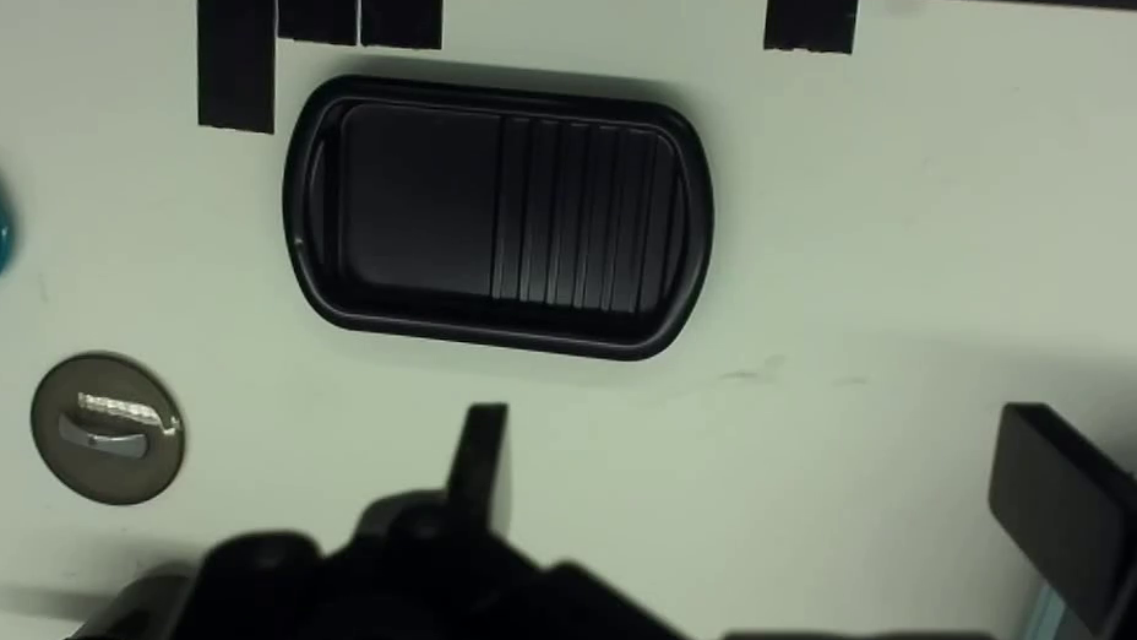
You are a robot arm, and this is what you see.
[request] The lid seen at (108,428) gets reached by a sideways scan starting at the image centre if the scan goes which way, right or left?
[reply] left
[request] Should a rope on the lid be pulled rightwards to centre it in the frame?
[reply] yes
